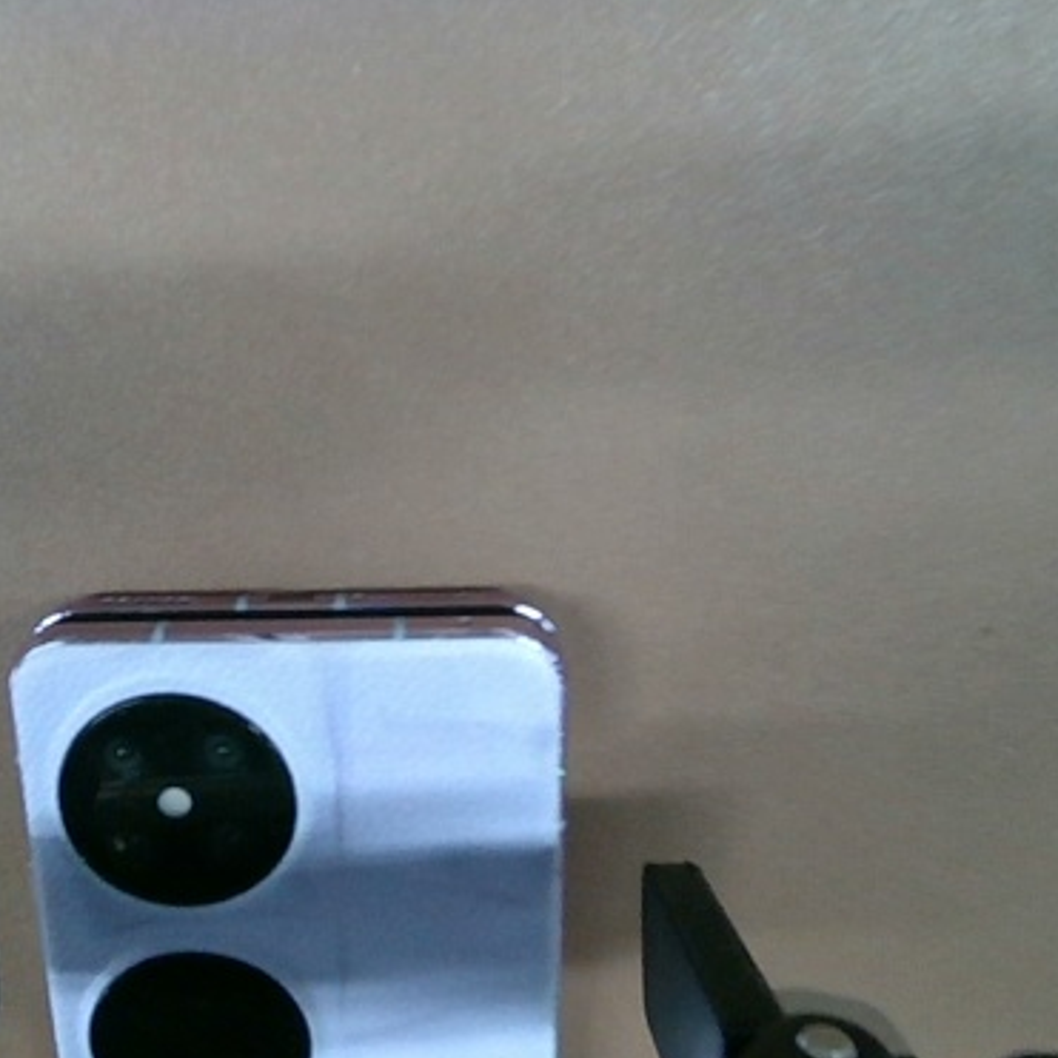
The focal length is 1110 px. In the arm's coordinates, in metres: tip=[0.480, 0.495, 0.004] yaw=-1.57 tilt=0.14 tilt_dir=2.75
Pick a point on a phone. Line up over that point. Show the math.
Phone: at (292, 894)
Going straight down, the gripper lands at: (319, 885)
Error right in the image ≈ -0.002 m
Error up in the image ≈ 0.009 m
Image right, in the arm's axes = (cos(yaw), sin(yaw)) = (cos(-1.57), sin(-1.57)) = (0.001, -1.000)
Image up, in the arm's axes = (-sin(yaw), cos(yaw)) = (1.000, 0.001)
Move = error right · image right + error up · image up = -0.002 · (0.001, -1.000) + 0.009 · (1.000, 0.001) = (0.009, 0.002) m
Target = tip + move = (0.480, 0.495) + (0.009, 0.002) = (0.489, 0.497) m
Distance to move = √(0.009² + 0.002²) = 0.009 m
Lined up before the move (within 0.02 m)? 0.009 < 0.02, so yes
